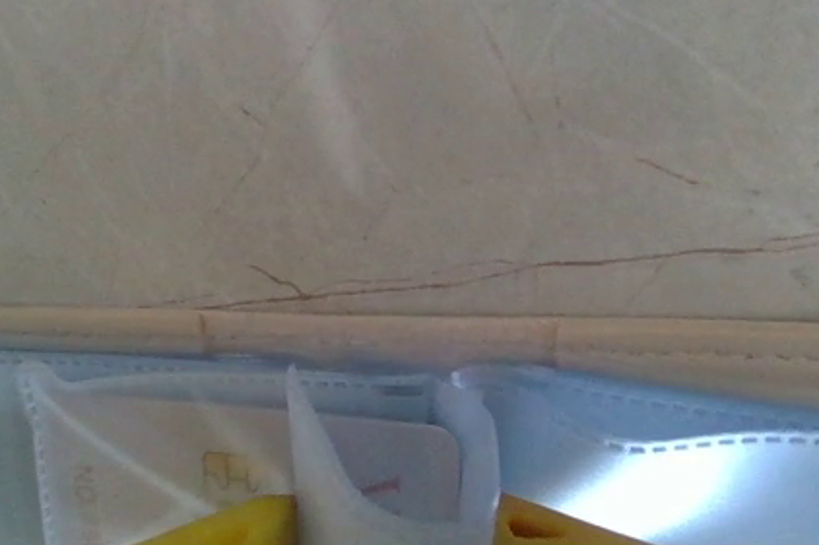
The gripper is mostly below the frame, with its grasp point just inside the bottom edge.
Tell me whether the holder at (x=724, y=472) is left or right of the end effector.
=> Right.
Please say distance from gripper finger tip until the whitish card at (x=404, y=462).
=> 0.010 metres.
